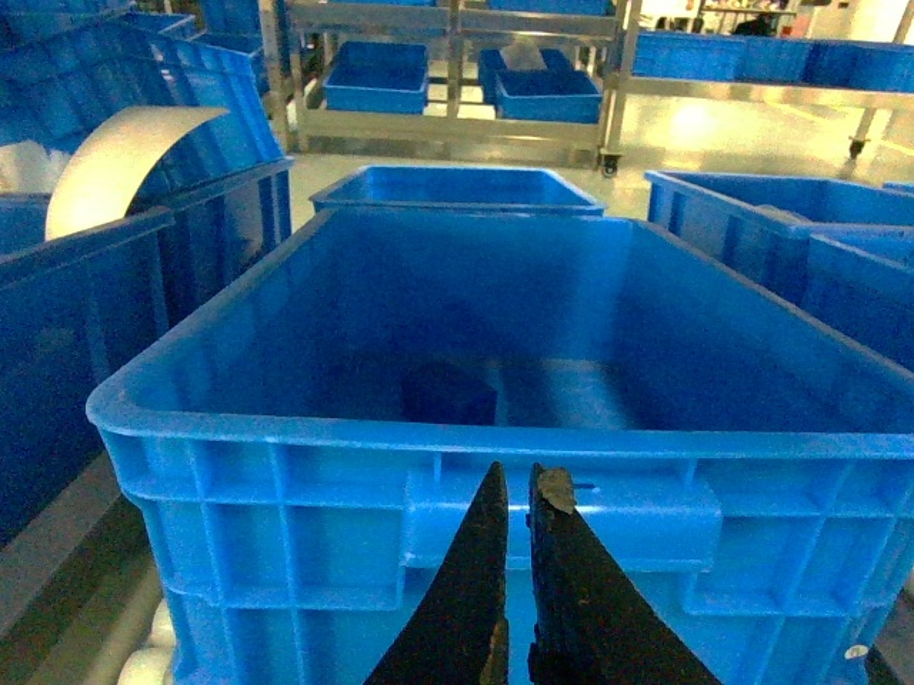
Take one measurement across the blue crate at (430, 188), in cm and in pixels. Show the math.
Physical size ≈ 32.4 cm
Edge pixels: (327, 187), (583, 191)
Size in pixels = √((583 - 327)² + (191 - 187)²) = 256 px
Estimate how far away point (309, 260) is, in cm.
45.2
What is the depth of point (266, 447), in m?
0.18
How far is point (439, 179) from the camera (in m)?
0.97
